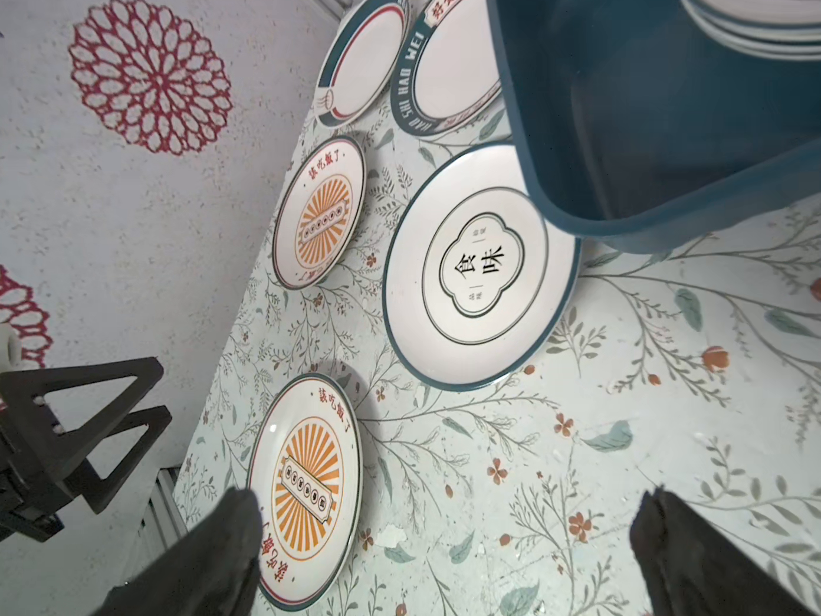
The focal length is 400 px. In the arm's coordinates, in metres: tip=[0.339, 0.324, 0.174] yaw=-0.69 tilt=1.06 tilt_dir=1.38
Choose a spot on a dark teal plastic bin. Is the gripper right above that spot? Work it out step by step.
Dark teal plastic bin: pixel (675, 134)
Where the gripper would land: (644, 490)
Error right in the image ≈ 0.054 m
Error up in the image ≈ 0.180 m
Image right, in the arm's axes = (cos(yaw), sin(yaw)) = (cos(-0.69), sin(-0.69)) = (0.771, -0.637)
Image up, in the arm's axes = (-sin(yaw), cos(yaw)) = (0.637, 0.771)
Move = error right × image right + error up × image up = 0.054 × (0.771, -0.637) + 0.180 × (0.637, 0.771) = (0.156, 0.104) m
Goal = tip + move = (0.339, 0.324) + (0.156, 0.104) = (0.495, 0.428) m
Distance to move = √(0.156² + 0.104²) = 0.187 m
Lined up (within 0.02 m)? 0.187 ≥ 0.02, so no
